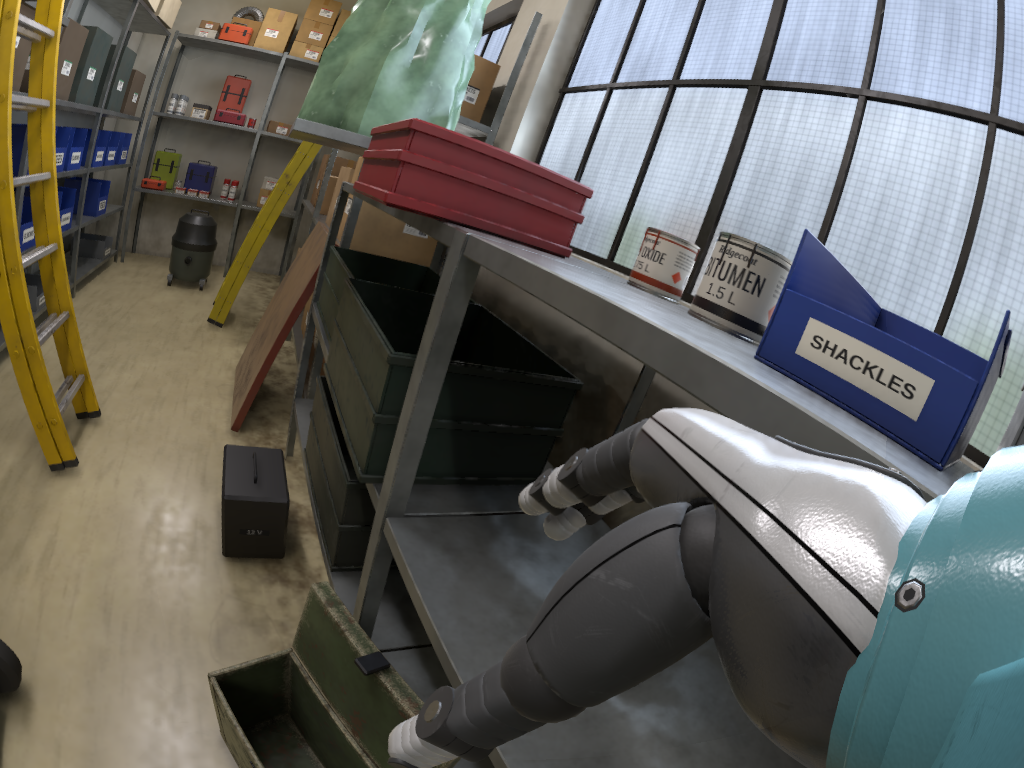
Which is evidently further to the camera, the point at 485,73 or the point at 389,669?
the point at 485,73

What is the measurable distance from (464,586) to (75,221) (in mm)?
3734

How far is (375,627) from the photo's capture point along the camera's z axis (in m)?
1.001

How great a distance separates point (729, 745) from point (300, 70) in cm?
545.4

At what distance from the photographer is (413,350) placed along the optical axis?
131.3 centimetres

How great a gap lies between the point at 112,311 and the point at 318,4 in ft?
10.616

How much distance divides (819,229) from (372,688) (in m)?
1.292

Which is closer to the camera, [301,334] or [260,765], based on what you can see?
[260,765]

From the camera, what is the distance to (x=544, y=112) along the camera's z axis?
1802mm

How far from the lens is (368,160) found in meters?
0.832

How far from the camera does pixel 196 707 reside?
0.817 meters

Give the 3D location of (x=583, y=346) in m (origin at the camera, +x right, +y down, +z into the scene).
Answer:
(0.201, -0.106, 1.336)

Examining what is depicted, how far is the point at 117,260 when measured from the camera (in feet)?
11.044

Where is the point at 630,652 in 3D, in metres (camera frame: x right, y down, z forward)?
(0.021, 0.048, 0.075)

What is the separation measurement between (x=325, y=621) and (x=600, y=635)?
0.874 metres

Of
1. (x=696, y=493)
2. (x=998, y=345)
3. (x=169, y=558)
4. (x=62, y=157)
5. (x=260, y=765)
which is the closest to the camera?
(x=696, y=493)

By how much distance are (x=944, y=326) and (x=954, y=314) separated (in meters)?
0.039

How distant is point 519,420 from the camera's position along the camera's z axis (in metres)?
0.939

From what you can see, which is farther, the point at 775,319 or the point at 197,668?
the point at 197,668

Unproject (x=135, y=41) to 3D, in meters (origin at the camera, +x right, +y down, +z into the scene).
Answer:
(-3.542, -3.222, 2.665)

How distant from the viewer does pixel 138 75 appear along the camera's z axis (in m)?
2.427

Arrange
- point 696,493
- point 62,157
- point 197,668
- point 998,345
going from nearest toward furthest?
point 696,493, point 998,345, point 197,668, point 62,157

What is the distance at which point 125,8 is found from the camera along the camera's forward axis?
1838 millimetres
